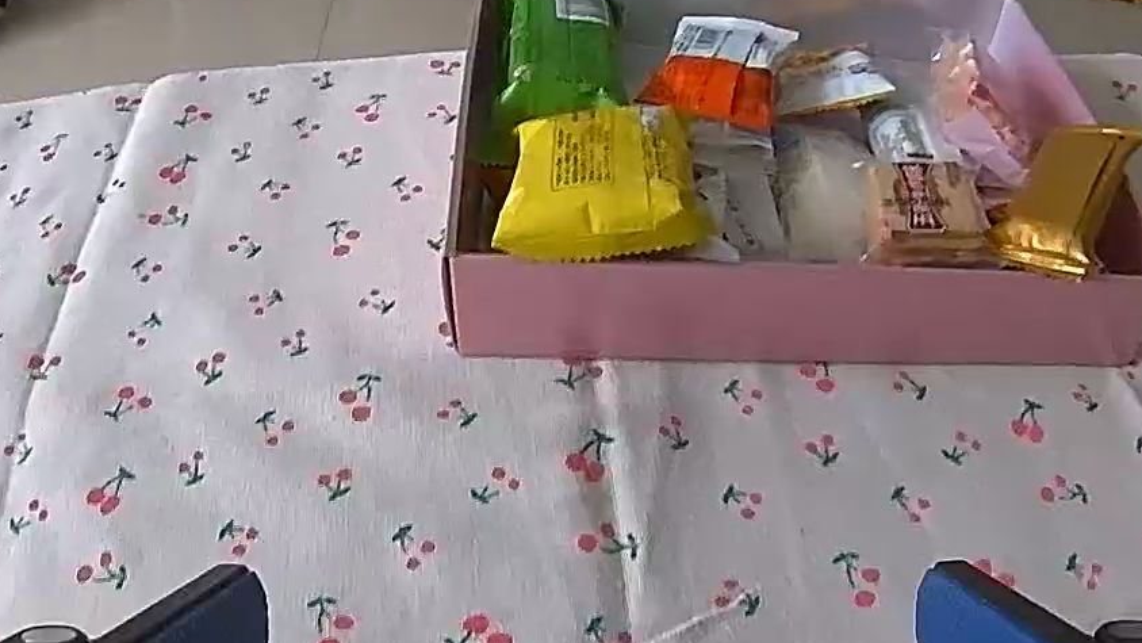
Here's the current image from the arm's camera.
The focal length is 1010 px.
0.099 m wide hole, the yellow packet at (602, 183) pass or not yep
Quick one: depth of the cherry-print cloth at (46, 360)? 0.322 m
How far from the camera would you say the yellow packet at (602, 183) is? 0.288 m
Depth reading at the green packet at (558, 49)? 0.365 m
